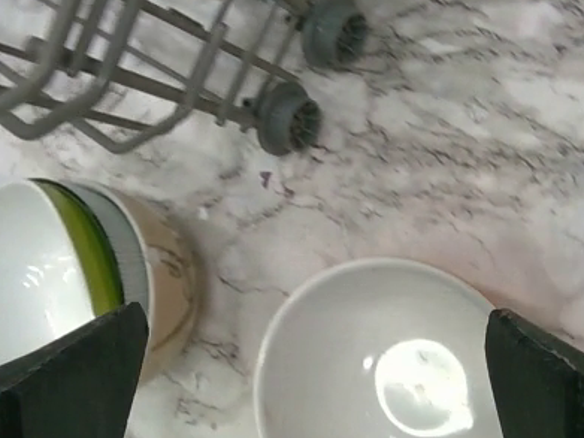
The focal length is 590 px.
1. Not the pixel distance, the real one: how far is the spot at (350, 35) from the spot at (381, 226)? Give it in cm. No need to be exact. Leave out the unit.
9
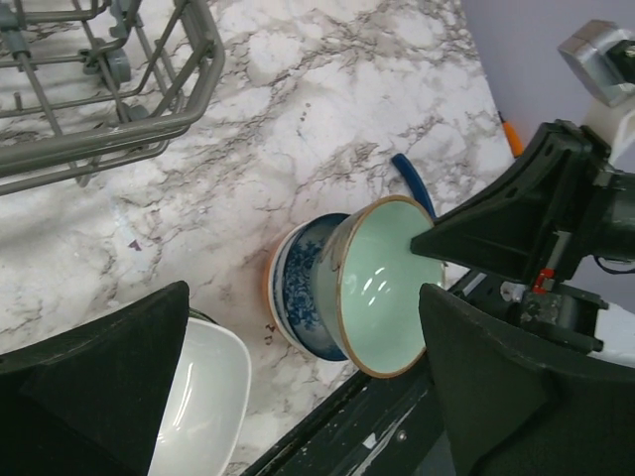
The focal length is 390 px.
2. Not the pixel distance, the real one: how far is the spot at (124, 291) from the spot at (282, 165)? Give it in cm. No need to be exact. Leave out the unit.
18
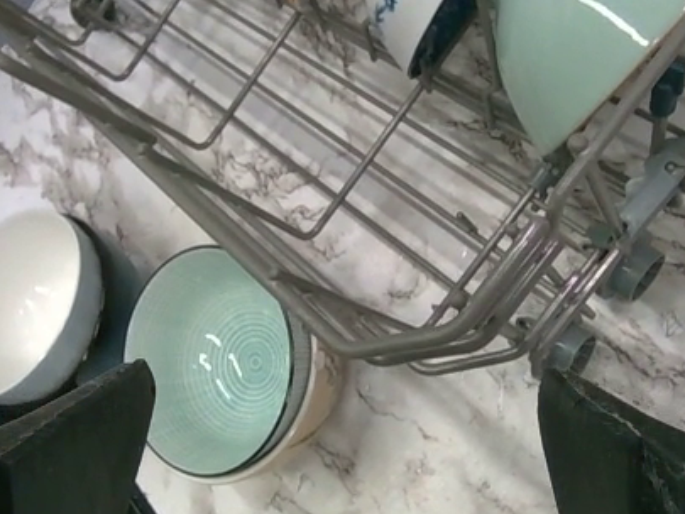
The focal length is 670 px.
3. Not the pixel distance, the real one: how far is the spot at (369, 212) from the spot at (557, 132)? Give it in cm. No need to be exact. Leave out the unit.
16
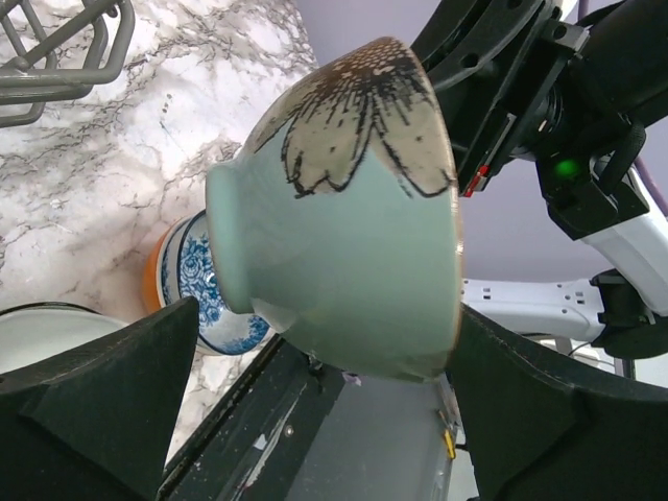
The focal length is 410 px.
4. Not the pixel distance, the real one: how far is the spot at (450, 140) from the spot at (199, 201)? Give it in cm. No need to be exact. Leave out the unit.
27
